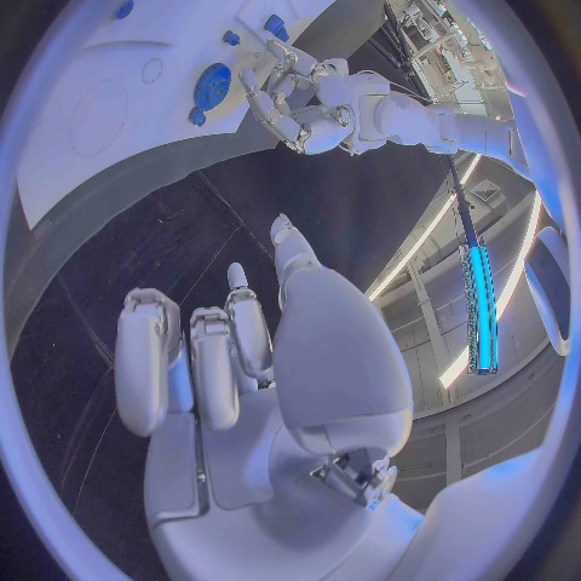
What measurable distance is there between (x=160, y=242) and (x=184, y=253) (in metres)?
0.123

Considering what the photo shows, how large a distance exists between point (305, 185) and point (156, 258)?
2.635 feet

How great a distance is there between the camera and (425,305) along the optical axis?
1.742 metres

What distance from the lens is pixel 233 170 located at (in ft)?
2.615

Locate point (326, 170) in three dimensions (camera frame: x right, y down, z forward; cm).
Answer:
(22.4, -51.7, 77.9)

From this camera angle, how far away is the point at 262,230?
3.367 ft

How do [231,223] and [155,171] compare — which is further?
[231,223]

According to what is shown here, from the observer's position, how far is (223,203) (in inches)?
35.18

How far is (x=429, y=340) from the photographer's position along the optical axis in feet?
6.128

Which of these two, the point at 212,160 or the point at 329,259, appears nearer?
the point at 212,160

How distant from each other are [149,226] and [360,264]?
1282 millimetres

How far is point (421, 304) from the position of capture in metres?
1.804

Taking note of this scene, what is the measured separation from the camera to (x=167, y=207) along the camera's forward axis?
63.1 centimetres

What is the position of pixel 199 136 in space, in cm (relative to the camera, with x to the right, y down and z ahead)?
(-15.2, -21.9, 21.9)

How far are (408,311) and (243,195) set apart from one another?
2.765 m

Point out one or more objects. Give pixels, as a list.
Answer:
- gear (212,85)

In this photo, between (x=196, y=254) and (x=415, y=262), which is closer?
(x=196, y=254)

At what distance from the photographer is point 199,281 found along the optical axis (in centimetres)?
72.0
